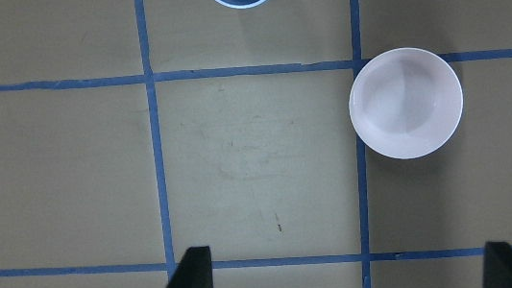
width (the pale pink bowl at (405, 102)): 11.8 cm
